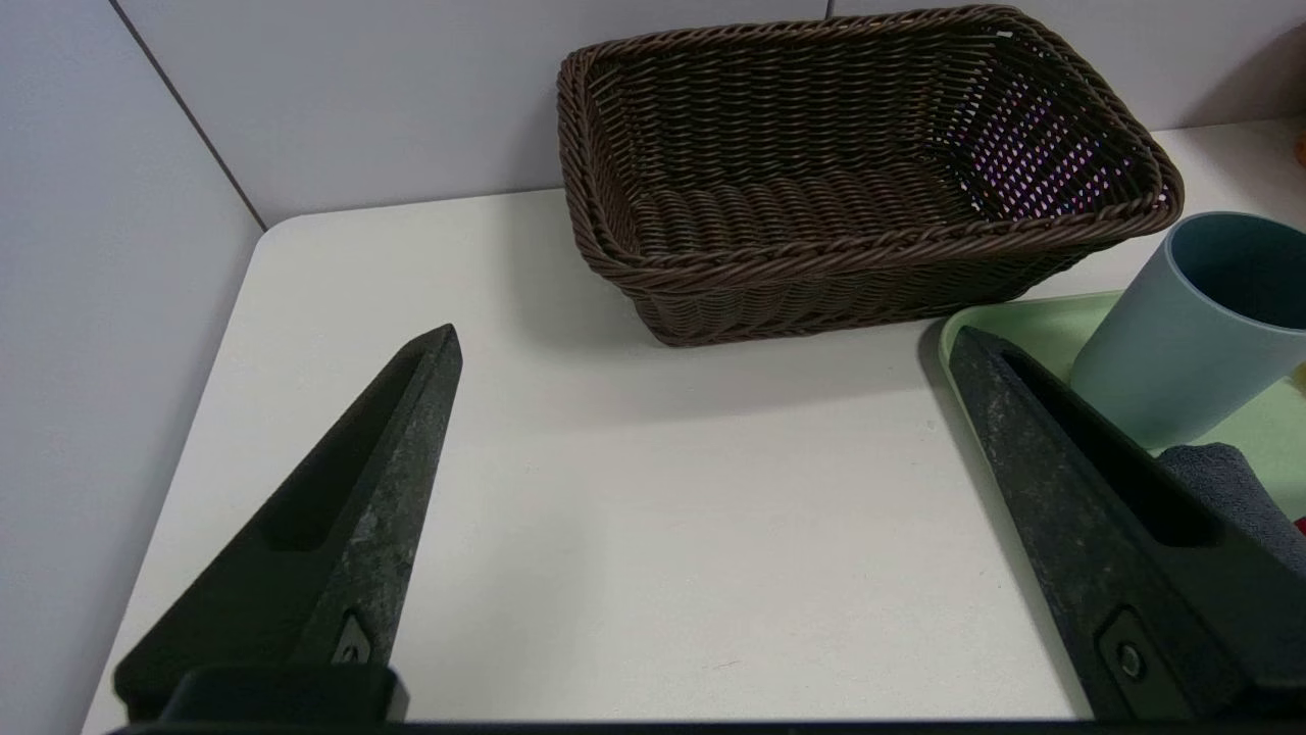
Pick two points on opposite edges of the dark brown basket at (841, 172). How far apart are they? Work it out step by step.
True span ~ 29.7 cm
Edges: (567, 199), (1153, 141)
Apparent span = sqrt((1153 - 567)**2 + (199 - 141)**2) = 589 px
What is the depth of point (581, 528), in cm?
32.5
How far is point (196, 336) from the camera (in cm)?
39.8
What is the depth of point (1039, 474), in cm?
9.2
